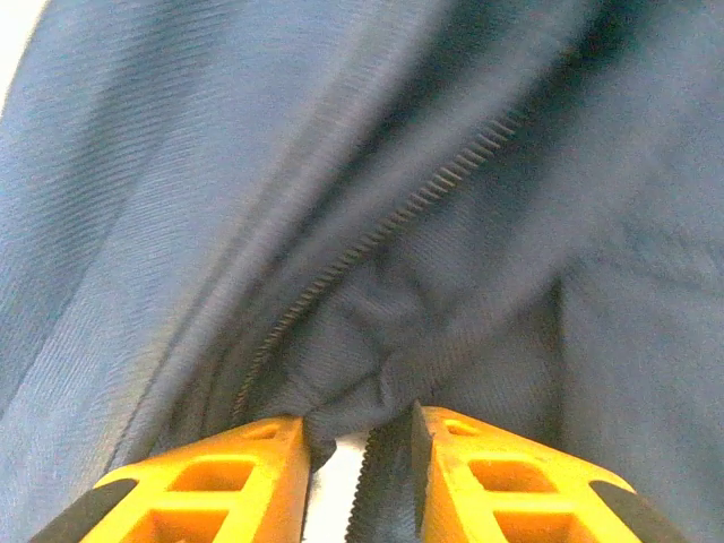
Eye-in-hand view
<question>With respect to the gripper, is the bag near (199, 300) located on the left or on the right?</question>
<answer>The bag near (199, 300)? left.</answer>
